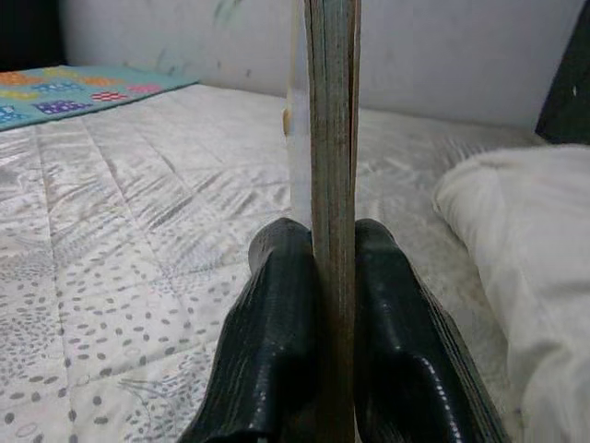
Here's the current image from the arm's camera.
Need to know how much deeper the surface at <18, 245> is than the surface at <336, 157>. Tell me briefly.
by 367 millimeters
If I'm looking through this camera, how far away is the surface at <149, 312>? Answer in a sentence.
That's 358 millimeters.
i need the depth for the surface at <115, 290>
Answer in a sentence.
The depth is 381 millimeters.
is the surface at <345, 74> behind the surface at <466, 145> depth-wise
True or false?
false
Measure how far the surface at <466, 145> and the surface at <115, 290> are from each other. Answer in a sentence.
That's roughly 999 millimeters.
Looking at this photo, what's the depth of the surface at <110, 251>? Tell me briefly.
Estimated at 440 millimeters.
